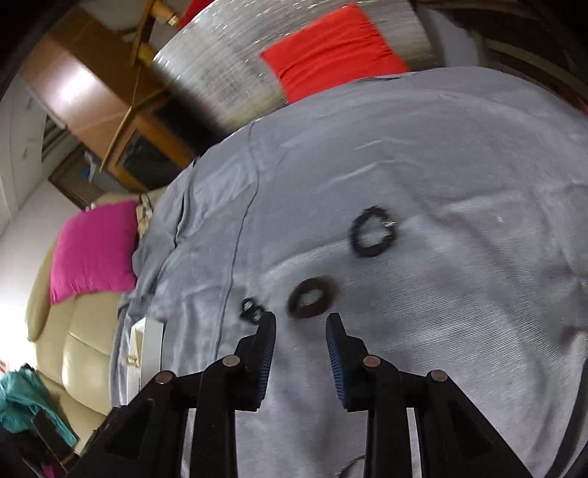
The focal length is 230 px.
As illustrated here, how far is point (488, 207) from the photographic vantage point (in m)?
0.154

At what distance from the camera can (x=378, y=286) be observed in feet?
0.632

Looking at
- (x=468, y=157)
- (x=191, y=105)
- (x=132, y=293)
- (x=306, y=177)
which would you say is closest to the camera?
(x=468, y=157)

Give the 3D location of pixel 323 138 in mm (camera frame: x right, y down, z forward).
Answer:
(52, -244, 407)

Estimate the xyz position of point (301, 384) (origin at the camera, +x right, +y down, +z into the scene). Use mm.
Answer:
(3, 116, 187)

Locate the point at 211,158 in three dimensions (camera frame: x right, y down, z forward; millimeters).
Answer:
(-248, -289, 570)

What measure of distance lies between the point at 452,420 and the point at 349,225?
22.4cm

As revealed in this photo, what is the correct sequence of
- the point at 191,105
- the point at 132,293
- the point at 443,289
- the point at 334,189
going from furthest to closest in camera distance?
the point at 191,105, the point at 132,293, the point at 334,189, the point at 443,289

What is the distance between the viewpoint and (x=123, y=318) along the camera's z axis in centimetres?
52.5

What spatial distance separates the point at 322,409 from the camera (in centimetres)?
16.3

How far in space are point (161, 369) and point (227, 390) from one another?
38.0cm

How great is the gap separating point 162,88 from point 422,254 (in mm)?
1128

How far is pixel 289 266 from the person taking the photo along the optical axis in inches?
10.84

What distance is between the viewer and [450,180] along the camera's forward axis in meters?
0.194

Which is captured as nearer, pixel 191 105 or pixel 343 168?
pixel 343 168

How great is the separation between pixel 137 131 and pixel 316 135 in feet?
2.499

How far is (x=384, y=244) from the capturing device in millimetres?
203

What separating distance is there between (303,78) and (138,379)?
937 millimetres

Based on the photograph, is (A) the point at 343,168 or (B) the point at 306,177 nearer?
(A) the point at 343,168

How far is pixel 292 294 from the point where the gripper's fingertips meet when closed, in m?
0.111

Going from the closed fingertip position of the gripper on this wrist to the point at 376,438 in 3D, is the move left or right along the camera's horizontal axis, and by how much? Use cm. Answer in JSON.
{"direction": "right", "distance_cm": 2.1}

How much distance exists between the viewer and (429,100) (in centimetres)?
27.5

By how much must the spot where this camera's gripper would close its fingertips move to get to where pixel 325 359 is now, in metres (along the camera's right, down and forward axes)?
(0.024, 0.053, 0.058)

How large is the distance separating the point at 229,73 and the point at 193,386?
39.98 inches

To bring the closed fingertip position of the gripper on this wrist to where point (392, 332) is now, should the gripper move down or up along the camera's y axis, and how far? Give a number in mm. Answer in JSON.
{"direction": "down", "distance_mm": 23}

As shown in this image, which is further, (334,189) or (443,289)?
(334,189)

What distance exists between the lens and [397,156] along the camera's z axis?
259 mm
